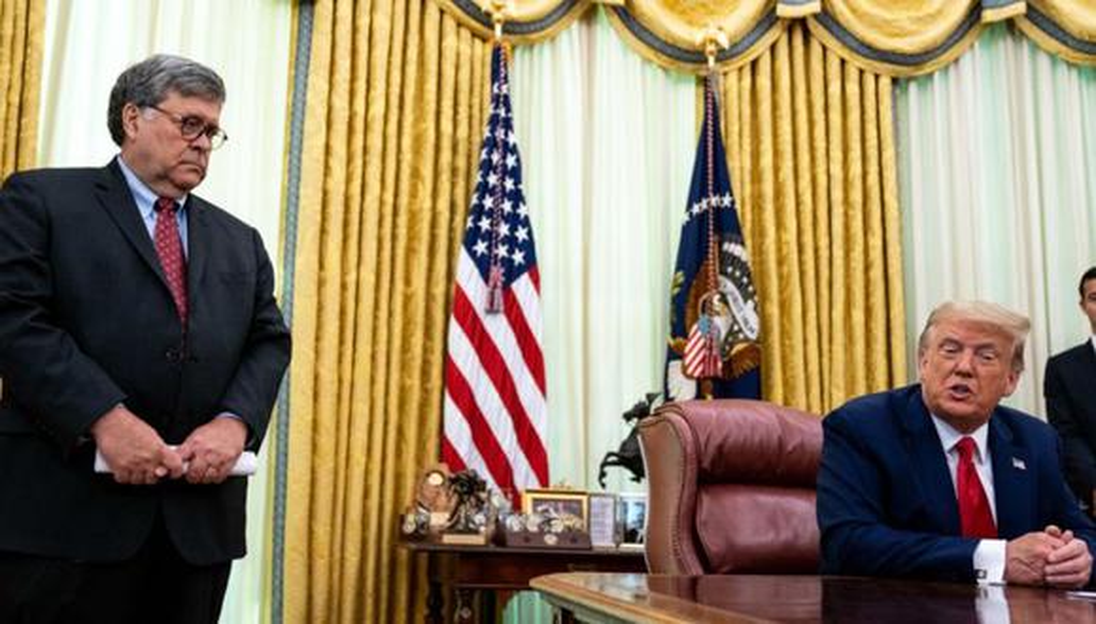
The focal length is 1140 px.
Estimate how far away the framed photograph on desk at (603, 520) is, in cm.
432.8
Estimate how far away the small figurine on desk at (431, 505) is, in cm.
423.4
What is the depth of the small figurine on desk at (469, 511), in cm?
417.8
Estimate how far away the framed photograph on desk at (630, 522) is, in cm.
442.2
